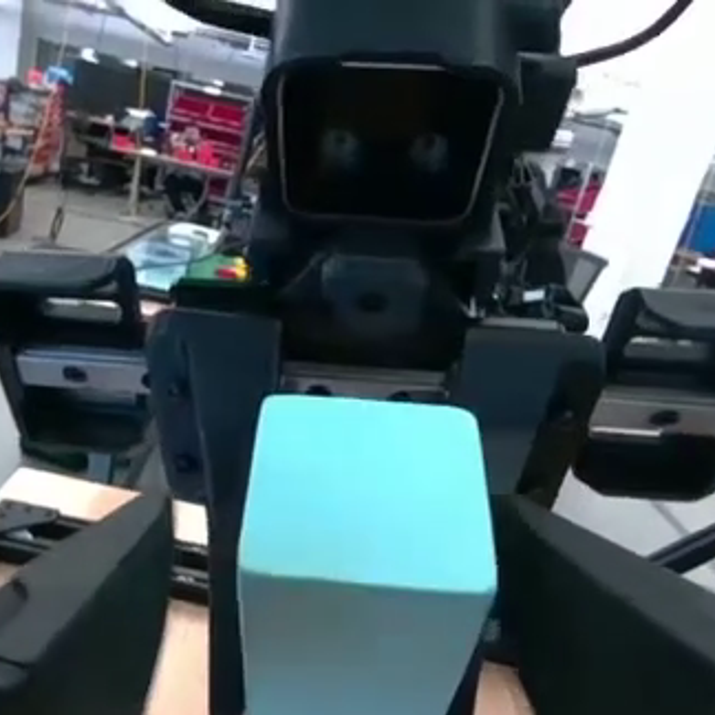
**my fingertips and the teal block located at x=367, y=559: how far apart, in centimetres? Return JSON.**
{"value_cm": 1.9}

